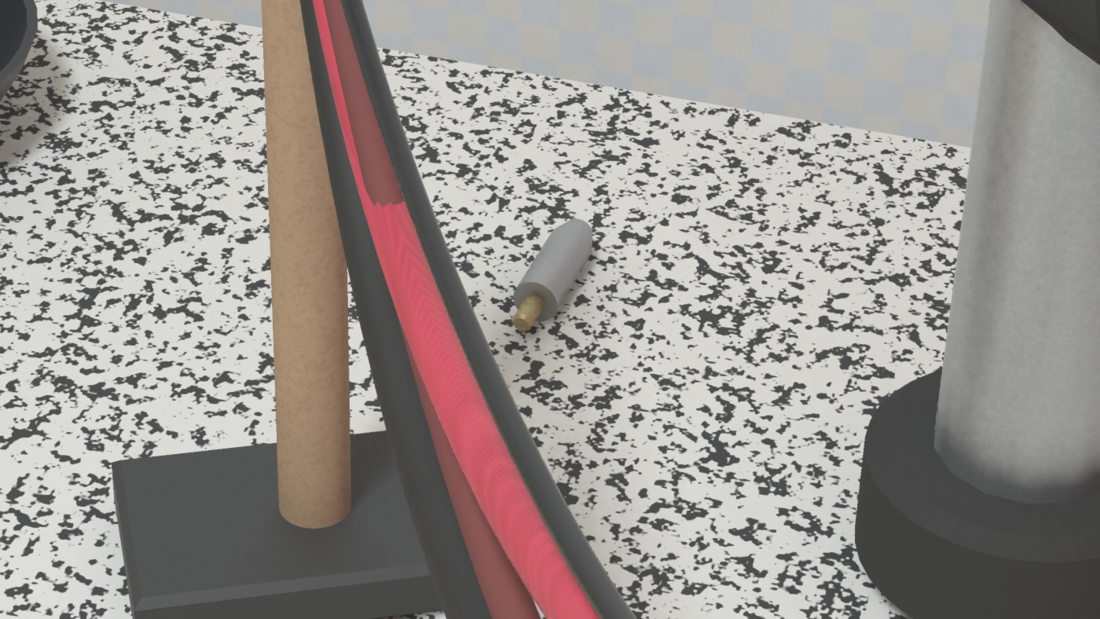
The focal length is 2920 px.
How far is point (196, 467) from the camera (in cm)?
69.9
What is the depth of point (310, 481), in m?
0.673
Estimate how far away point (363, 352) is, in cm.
76.4
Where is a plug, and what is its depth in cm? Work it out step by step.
Position in the image: (552, 273)
Edges: (532, 263), (570, 287)
Apparent size = sqrt((570 - 532)^2 + (287 - 263)^2) = 45 px
Actual size: about 1.2 cm
Depth = focal length * actual size / apparent size = 2920 * 1.2 / 45 = 77.9 cm
